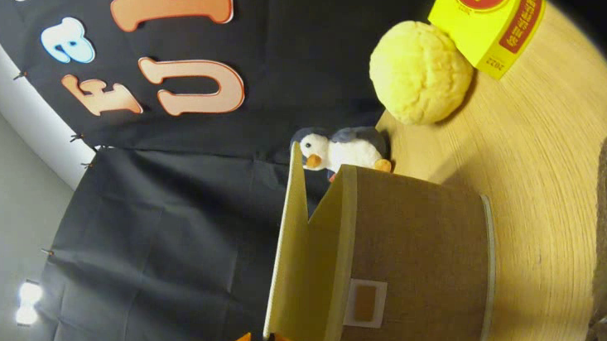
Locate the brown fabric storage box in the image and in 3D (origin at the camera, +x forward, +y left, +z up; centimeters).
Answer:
(414, 285), at (17.6, -8.8, -9.4)

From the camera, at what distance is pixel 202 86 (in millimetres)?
754

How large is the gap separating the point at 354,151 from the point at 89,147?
1.721m

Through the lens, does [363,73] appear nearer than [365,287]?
No

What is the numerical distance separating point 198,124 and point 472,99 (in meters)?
0.900

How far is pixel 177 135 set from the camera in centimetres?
105.0

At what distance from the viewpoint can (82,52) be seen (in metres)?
0.574

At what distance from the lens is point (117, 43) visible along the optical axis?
0.562 metres

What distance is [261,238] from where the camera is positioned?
97.6 cm

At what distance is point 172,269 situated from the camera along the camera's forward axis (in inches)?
34.02

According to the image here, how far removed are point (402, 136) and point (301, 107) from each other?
0.362 metres

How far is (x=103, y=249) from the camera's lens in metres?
0.876

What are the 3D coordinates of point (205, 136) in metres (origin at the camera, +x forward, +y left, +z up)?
(1.035, 0.382, 0.166)

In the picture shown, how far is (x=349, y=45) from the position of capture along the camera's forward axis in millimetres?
563

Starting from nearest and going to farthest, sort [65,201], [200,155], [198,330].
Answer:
[198,330] → [200,155] → [65,201]

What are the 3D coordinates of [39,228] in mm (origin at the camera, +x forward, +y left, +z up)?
(1733, 2679, -508)

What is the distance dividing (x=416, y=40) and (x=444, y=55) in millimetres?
39

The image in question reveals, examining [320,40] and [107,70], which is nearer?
[320,40]

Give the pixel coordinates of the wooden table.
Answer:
(537,186)
